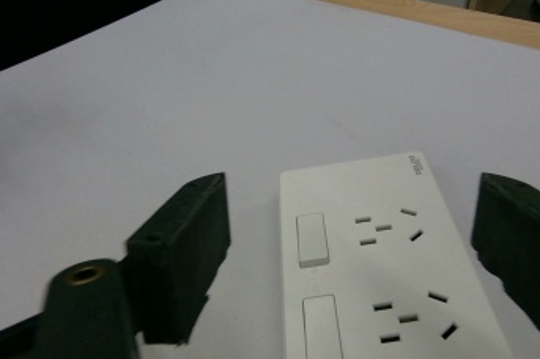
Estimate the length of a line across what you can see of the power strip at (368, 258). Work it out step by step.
Real span ≈ 8.4 cm
Endpoints: (282, 261), (466, 255)
Span in the image = √((466 - 282)² + (261 - 255)²) = 184 px
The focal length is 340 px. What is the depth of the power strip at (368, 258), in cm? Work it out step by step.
Depth = focal length × real span / span in the image = 340 × 8.4 / 184 = 15.5 cm
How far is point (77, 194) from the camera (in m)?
0.240
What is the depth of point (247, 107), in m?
0.287
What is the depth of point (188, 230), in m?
0.073
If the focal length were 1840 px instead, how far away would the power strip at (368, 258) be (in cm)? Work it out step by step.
Depth = focal length × real span / span in the image = 1840 × 8.4 / 184 = 84.0 cm
